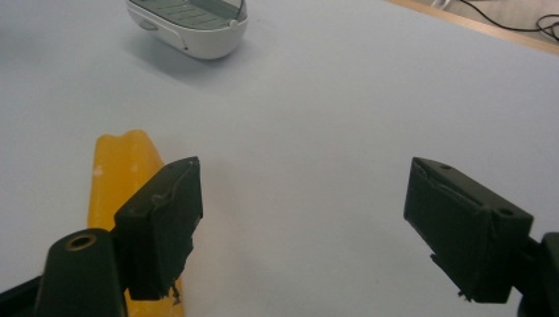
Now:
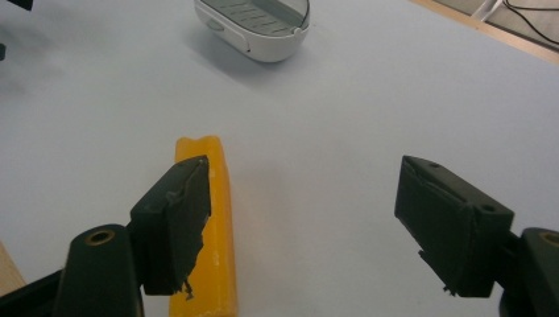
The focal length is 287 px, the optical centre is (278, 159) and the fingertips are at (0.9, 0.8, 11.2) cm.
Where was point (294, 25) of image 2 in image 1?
[230, 18]
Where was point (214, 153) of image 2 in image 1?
[138, 147]
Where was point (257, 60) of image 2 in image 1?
[198, 57]
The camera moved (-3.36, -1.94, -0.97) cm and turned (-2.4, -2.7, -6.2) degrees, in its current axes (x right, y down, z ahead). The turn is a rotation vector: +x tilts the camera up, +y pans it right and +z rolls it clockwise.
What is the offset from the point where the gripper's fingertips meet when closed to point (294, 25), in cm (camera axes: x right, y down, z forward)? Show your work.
In image 1: (230, 18)
Lens distortion: small
Without the rotation = (230, 18) rotated by (2.4, 2.7, 6.2) degrees = (259, 0)
Disparity in x = 259 - 294 = -35 px
Pixels from centre = 259 - 278 = -19 px
Depth = (focal length * move right - pixels from centre * move ahead) / disparity = (287 * (-3.36) - (-19) * (-0.97)) / (-35) = (-964.32 - 18.43) / (-35) = -982.75 / (-35) = 28.1 cm
Right of the camera = (x - centre x) * depth / focal length = (294 - 278) * 28.1 / 287 = 1.6 cm
Down from the camera = (y - centre y) * depth / focal length = (25 - 159) * 28.1 / 287 = -13.1 cm
Offset = (right, down, depth) - fingertips = (1.6, -13.1, 28.1) - (0.9, 0.8, 11.2) = (0.7, -13.9, 16.9) cm
Between the fingers? no
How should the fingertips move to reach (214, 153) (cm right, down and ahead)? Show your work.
In image 1: (138, 147)
Lens distortion: small
Without the rotation = (138, 147) rotated by (2.4, 2.7, 6.2) degrees = (157, 121)
Disparity in x = 157 - 214 = -57 px
Pixels from centre = 157 - 278 = -121 px
Depth = (focal length * move right - pixels from centre * move ahead) / disparity = (287 * (-3.36) - (-121) * (-0.97)) / (-57) = (-964.32 - 117.37) / (-57) = -1081.69 / (-57) = 19.0 cm
Right of the camera = (x - centre x) * depth / focal length = (214 - 278) * 19.0 / 287 = -4.2 cm
Down from the camera = (y - centre y) * depth / focal length = (153 - 159) * 19.0 / 287 = -0.4 cm
Offset = (right, down, depth) - fingertips = (-4.2, -0.4, 19.0) - (0.9, 0.8, 11.2) = (-5.1, -1.2, 7.8) cm
Between the fingers? no
